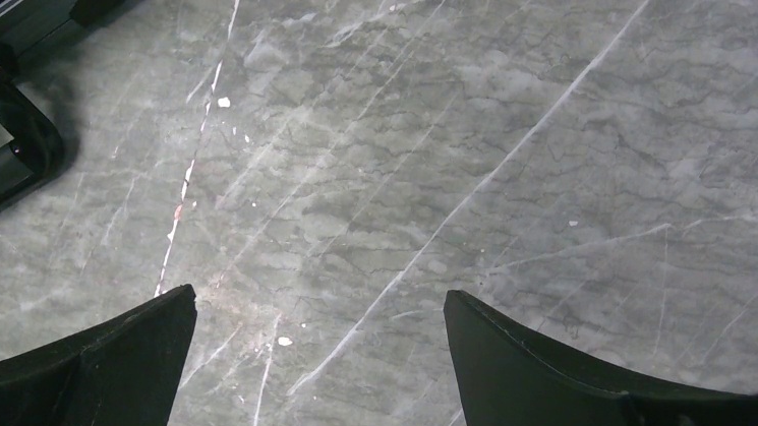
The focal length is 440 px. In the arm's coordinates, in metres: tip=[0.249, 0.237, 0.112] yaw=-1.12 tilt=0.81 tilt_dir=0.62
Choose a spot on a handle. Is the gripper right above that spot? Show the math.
Handle: pixel (1, 173)
Where the gripper would land: (356, 261)
Error right in the picture: about -0.205 m
Error up in the picture: about 0.050 m
Picture right, in the arm's axes = (cos(yaw), sin(yaw)) = (cos(-1.12), sin(-1.12)) = (0.436, -0.900)
Picture up, in the arm's axes = (-sin(yaw), cos(yaw)) = (0.900, 0.436)
Move = error right * picture right + error up * picture up = -0.205 * (0.436, -0.900) + 0.050 * (0.900, 0.436) = (-0.044, 0.206) m
New position = tip + move = (0.249, 0.237) + (-0.044, 0.206) = (0.205, 0.443) m
Length of the move = sqrt((-0.044)^2 + 0.206^2) = 0.211 m
Lined up (within 0.02 m)? 0.211 >= 0.02, so no
